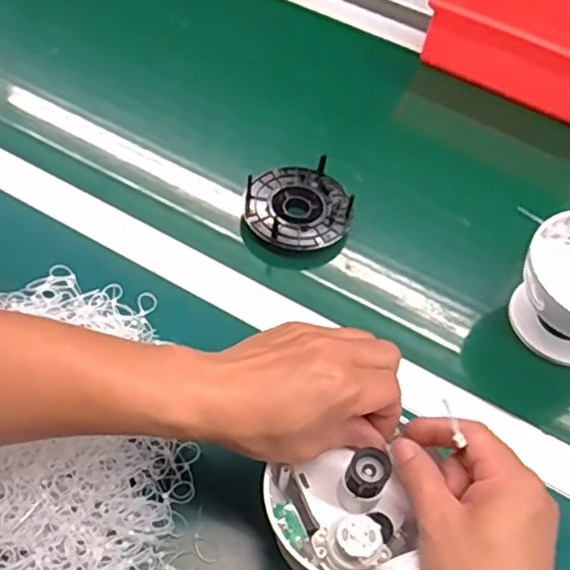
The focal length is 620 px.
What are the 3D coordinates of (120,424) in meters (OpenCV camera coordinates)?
(-0.093, 0.080, 0.338)

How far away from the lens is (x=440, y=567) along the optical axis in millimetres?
308

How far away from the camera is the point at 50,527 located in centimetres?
38.9

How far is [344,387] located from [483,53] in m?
0.536

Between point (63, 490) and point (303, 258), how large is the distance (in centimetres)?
29.8

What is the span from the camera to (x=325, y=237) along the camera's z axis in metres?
0.588

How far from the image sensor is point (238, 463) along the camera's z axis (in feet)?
1.512

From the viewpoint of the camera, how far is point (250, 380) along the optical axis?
13.79 inches

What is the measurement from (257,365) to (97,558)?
0.575 feet

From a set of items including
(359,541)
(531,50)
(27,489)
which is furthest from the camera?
(531,50)

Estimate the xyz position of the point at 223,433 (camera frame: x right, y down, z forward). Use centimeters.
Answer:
(-3.6, 8.6, 34.5)

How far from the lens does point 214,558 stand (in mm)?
410

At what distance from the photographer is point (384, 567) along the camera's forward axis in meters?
0.336

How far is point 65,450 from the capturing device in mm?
410

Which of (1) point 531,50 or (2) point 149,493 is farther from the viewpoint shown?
(1) point 531,50

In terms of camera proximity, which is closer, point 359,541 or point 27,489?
point 359,541

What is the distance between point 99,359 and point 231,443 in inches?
3.52

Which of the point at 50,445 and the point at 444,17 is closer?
the point at 50,445

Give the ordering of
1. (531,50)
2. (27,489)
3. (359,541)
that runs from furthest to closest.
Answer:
(531,50)
(27,489)
(359,541)

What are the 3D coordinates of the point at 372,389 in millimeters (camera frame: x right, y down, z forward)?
(49, 61, 356)

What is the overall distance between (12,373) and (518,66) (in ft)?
2.088

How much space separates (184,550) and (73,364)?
16.4cm

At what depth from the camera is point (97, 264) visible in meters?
0.547
